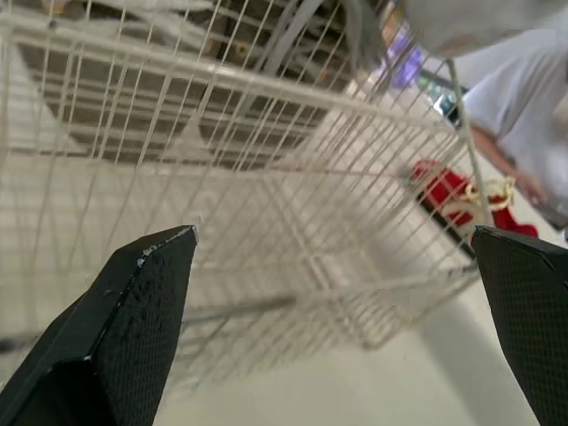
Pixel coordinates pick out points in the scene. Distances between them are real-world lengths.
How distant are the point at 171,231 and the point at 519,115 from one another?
1037 millimetres

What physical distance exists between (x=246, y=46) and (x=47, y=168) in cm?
12.2

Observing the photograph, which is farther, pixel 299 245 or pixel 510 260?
pixel 299 245

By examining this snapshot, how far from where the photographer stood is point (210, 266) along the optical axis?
0.227 meters

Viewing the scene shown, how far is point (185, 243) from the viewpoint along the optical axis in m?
0.094

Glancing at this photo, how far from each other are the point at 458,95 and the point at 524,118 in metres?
0.849

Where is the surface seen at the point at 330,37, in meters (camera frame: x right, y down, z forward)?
(0.024, -0.092, 0.207)

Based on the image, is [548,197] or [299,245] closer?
[299,245]

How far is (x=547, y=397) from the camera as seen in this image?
6.9cm

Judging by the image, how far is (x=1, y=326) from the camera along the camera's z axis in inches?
6.24

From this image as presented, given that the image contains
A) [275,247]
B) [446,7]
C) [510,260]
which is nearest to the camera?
[510,260]

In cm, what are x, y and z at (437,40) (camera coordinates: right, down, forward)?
(7.3, -8.2, 18.5)

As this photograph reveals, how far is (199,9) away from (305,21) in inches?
1.91

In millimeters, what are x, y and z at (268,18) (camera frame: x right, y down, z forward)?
(-7, -93, 189)

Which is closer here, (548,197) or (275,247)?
(275,247)

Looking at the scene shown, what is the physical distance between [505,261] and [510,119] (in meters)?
0.997

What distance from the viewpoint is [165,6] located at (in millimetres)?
172

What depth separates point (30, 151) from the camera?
0.688 ft

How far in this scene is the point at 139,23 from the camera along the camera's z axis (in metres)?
0.173

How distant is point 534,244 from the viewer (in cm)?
7.8

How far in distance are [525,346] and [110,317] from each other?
0.075 m

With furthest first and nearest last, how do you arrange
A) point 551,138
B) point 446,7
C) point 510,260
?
point 551,138, point 446,7, point 510,260

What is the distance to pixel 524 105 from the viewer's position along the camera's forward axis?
911 mm
